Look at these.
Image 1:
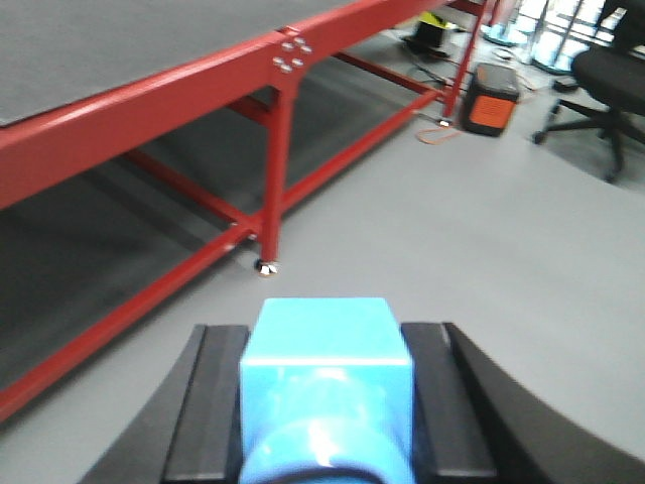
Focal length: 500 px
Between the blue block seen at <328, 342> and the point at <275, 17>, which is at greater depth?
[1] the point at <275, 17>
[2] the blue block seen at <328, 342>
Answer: [1] the point at <275, 17>
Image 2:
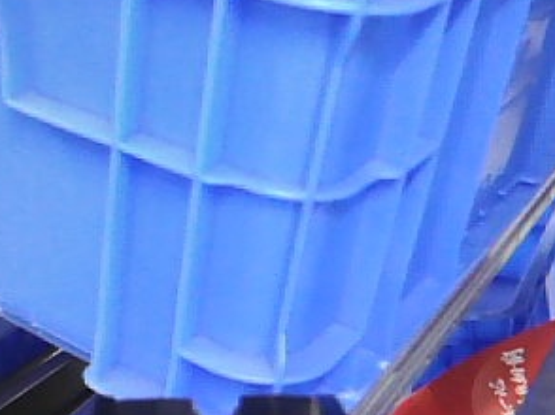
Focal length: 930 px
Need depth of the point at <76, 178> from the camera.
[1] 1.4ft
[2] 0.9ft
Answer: [2] 0.9ft
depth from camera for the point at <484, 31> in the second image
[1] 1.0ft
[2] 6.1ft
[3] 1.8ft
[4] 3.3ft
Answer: [1] 1.0ft
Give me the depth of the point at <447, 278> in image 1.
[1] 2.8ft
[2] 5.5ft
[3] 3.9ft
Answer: [2] 5.5ft
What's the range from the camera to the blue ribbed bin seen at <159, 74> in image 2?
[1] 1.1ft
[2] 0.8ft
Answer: [2] 0.8ft
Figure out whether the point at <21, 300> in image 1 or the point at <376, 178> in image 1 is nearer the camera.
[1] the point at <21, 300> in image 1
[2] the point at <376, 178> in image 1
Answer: [1] the point at <21, 300> in image 1
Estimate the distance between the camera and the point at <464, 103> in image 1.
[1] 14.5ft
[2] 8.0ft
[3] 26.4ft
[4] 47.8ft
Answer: [2] 8.0ft
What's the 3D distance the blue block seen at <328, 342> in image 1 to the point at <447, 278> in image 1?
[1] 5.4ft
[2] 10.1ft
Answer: [1] 5.4ft
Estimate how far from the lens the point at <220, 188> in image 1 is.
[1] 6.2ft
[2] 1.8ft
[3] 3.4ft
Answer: [1] 6.2ft
